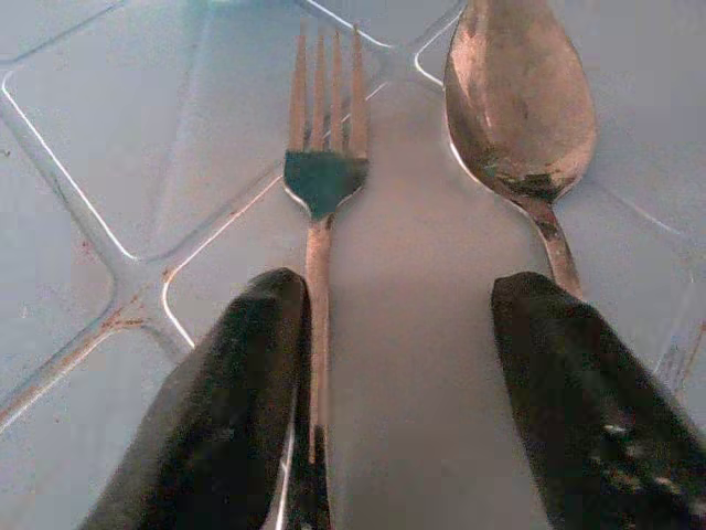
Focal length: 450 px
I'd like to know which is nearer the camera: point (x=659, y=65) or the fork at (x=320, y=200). The fork at (x=320, y=200) is the nearer one.
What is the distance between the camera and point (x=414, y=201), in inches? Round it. I'd say 5in.
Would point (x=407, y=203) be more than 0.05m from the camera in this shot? yes
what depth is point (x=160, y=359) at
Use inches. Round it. That's 4in.
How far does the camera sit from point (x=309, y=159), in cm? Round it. Approximately 12cm.
